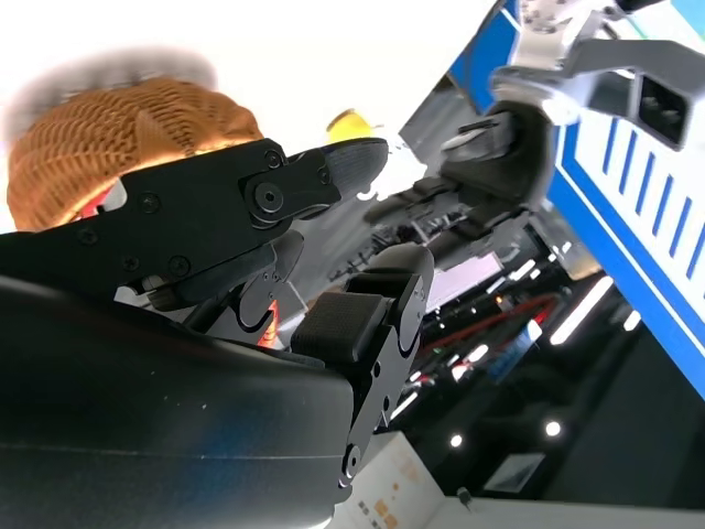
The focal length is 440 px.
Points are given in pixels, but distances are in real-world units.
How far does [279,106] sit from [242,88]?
0.071 meters

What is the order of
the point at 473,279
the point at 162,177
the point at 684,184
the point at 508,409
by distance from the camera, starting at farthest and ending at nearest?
the point at 508,409
the point at 473,279
the point at 684,184
the point at 162,177

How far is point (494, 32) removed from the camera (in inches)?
43.57

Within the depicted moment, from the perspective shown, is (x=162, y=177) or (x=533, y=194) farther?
(x=533, y=194)

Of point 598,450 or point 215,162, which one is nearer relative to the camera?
point 215,162

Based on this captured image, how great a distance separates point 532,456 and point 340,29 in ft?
10.354

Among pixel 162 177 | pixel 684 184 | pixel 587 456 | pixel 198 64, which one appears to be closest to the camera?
pixel 162 177

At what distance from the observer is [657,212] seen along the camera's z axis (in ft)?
3.270

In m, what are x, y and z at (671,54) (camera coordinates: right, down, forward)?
(0.201, -0.136, 0.274)

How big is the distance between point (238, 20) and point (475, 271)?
142.0 centimetres

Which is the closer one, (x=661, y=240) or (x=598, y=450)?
(x=661, y=240)

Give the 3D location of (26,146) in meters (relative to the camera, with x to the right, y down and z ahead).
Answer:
(-0.198, -0.073, 0.259)

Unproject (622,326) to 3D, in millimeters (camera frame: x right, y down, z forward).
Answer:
(2359, 522, 3797)

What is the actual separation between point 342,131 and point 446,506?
271.9 cm

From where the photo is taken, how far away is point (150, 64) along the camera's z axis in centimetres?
30.5

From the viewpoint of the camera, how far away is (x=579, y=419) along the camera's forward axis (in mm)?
3020

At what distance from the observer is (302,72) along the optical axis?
1.415 feet

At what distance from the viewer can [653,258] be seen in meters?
1.042

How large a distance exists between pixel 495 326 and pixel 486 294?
13.82 inches

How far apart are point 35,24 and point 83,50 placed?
0.030 metres

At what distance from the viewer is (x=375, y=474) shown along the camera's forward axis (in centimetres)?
244.4

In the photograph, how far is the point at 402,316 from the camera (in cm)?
13.0

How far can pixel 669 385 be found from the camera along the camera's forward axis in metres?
2.936
